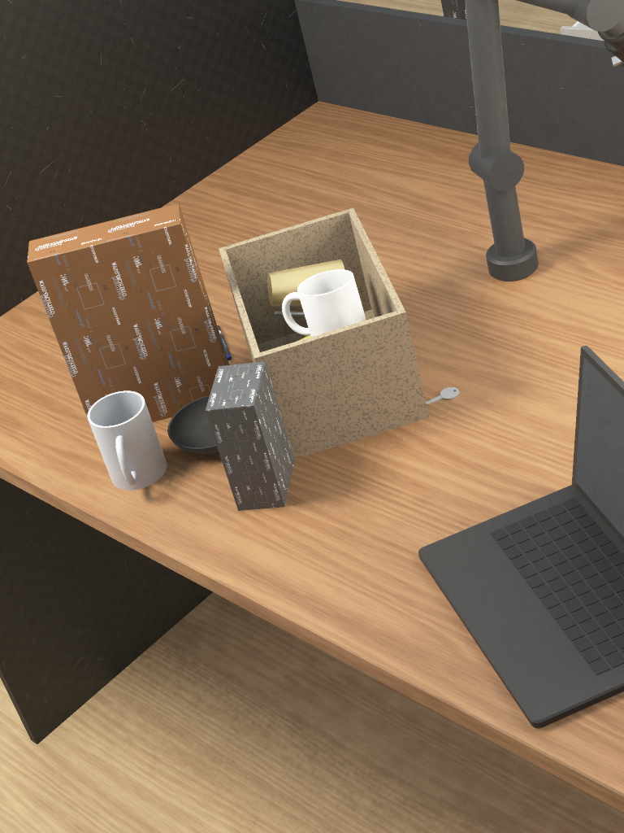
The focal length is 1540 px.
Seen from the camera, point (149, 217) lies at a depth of 6.7 ft.
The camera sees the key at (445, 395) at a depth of 6.8 ft.
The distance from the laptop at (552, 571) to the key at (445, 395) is 1.3 ft.
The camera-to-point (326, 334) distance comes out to 6.4 ft.
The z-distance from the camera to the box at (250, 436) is 6.2 ft.
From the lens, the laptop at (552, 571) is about 5.7 ft away.
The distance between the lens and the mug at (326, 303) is 6.4 ft.
